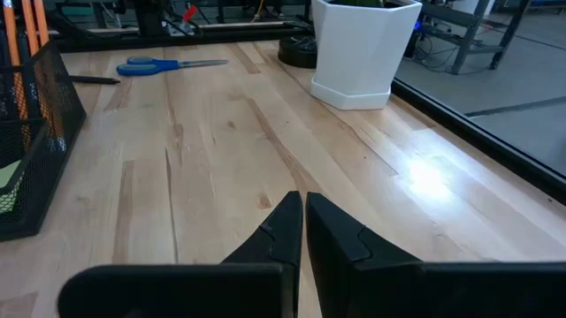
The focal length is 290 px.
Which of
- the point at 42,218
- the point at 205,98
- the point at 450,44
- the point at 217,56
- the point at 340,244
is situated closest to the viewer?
the point at 340,244

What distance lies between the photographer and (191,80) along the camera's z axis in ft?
1.579

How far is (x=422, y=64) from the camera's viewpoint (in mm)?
2777

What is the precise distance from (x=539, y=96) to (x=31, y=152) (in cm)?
302.0

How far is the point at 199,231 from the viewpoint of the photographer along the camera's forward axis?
23.4cm

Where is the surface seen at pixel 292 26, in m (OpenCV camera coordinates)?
(0.027, -0.331, 0.727)

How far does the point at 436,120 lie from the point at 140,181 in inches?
15.07

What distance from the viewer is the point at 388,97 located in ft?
1.374

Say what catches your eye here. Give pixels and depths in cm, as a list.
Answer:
- dark pen (93,79): 46.1 cm

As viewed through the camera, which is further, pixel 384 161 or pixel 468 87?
pixel 468 87

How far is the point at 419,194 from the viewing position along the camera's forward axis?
0.914 ft

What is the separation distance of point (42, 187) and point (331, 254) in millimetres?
274

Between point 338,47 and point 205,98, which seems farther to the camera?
point 205,98

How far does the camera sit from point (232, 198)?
26.6cm

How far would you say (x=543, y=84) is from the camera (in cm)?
245.1

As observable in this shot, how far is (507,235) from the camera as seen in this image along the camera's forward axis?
0.240m

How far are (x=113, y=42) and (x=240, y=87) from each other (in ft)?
1.115

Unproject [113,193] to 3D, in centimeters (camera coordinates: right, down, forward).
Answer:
(-15.6, 3.3, 26.6)
